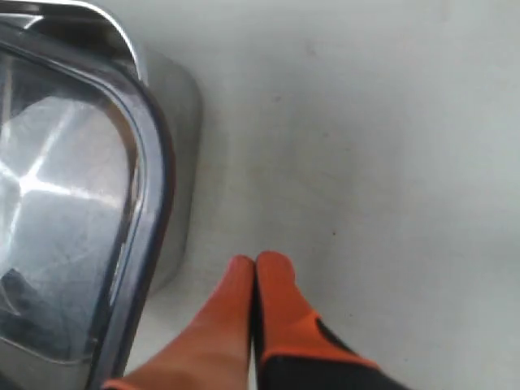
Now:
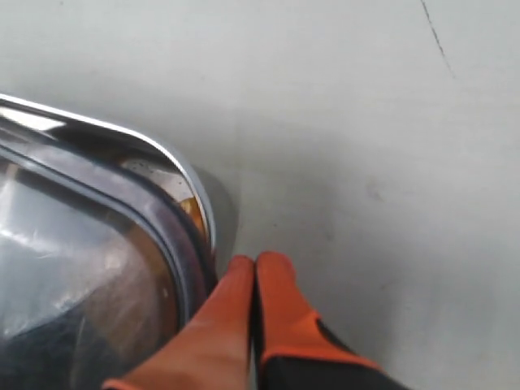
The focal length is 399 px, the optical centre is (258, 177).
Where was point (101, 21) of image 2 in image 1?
out of view
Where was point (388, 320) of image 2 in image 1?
[329, 166]
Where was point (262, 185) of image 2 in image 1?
[217, 69]
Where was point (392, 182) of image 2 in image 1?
[322, 44]
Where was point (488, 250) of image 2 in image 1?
[407, 88]
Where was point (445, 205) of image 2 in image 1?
[368, 55]
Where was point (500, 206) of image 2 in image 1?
[415, 46]
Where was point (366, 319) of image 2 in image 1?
[311, 169]
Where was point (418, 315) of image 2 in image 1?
[352, 157]
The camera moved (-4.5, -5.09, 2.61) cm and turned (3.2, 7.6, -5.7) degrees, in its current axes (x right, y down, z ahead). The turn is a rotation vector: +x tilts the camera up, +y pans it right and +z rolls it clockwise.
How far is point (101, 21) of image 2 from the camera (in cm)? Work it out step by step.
Match in image 1: out of view, so can't triangulate
Depth by eye ≈ 20.1 cm
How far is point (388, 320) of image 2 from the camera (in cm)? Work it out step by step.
Match in image 1: (329, 166)
Lens distortion: small
Without the rotation = (329, 166) rotated by (-3.2, -7.6, 5.7) degrees = (275, 193)
Parallax in y = 193 − 320 = -127 px
Pixels from centre = 193 − 177 = 16 px
Depth = (focal length × move down − pixels from centre × move ahead) / parallax = (399 × (-5.09) − 16 × 2.61) / (-127) = (-2030.91 − 41.76) / (-127) = -2072.67 / (-127) = 16.3 cm
